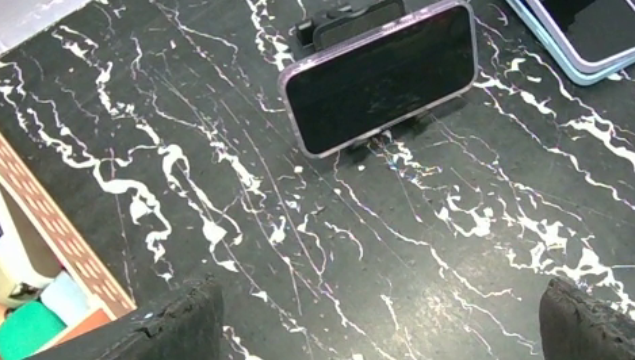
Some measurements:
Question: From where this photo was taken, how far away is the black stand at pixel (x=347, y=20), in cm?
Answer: around 40.4cm

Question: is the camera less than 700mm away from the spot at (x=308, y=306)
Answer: yep

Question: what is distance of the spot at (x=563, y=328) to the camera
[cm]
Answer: around 12.2cm

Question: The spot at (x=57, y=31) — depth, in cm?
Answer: around 54.7cm

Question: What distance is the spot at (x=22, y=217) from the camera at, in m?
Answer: around 0.429m

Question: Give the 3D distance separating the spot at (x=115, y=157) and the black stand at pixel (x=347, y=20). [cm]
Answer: around 21.6cm

